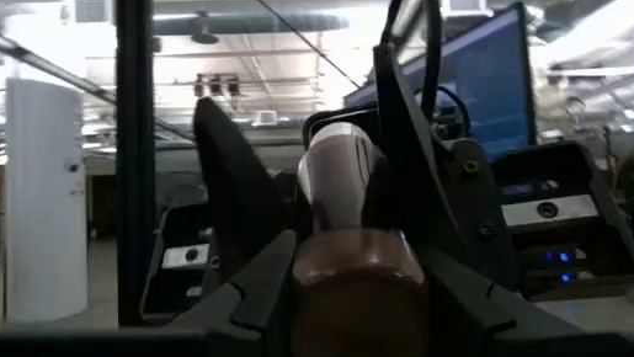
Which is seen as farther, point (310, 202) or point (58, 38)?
point (58, 38)

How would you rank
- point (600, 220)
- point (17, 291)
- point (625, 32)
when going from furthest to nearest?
point (625, 32)
point (17, 291)
point (600, 220)

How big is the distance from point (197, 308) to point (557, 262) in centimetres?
12.6

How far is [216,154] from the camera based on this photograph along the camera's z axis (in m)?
0.118

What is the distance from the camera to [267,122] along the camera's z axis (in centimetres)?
478.7

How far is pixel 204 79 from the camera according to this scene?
4724 millimetres

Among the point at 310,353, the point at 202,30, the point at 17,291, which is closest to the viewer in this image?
the point at 310,353

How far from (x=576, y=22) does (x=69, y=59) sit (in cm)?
439.3

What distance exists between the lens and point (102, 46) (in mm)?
3234

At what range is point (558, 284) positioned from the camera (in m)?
0.131

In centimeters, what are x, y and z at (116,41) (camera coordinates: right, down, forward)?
(-22.9, -15.6, 45.1)

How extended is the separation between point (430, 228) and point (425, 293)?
0.053m

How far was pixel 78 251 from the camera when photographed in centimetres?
356.6

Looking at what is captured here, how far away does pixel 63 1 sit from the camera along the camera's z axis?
307.5cm

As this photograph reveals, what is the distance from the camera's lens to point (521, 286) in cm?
13.7

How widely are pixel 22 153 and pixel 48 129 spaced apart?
0.274 metres

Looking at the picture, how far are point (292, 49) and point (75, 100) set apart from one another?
6.945 feet

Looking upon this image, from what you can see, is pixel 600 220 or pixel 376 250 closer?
pixel 376 250

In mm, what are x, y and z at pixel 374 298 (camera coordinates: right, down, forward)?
(11, 23, 78)

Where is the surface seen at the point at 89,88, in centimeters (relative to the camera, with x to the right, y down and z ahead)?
(-202.7, -80.5, 351.5)

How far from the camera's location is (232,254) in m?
0.125

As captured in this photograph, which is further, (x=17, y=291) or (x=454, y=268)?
(x=17, y=291)

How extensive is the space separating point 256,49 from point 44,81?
6.460 feet
